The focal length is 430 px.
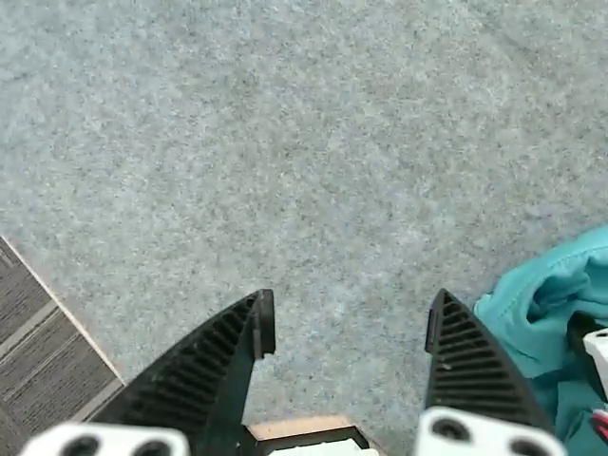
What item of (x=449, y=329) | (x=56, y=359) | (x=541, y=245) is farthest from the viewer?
(x=56, y=359)

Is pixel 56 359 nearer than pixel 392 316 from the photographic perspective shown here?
No

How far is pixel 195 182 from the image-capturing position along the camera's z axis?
0.870 feet

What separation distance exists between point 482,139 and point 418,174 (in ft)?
0.136

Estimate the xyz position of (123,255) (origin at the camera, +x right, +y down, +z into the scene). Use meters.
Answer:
(-0.105, 0.019, 0.266)

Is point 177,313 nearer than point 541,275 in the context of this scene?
No

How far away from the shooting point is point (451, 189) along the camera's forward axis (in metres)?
0.254

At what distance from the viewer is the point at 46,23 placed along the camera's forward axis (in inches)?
10.81

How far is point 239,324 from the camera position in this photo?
113mm

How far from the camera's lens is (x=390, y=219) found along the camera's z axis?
0.256 meters

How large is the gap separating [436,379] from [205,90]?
226 millimetres

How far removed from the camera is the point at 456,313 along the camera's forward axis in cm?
11.4

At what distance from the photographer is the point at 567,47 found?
9.86 inches

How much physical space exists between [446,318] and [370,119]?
17.0 centimetres

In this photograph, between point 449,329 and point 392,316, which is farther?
point 392,316

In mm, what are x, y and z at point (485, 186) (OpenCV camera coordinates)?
(112, -21, 252)

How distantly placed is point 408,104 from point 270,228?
110 millimetres

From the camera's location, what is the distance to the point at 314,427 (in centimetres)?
25.7

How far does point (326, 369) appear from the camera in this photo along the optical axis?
25.6cm

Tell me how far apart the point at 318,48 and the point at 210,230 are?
12.8 cm

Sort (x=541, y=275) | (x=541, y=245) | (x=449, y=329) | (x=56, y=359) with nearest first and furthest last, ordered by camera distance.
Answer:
(x=449, y=329)
(x=541, y=275)
(x=541, y=245)
(x=56, y=359)

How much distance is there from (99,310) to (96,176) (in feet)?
0.271

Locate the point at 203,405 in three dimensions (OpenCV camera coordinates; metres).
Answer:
(-0.017, 0.035, 0.085)
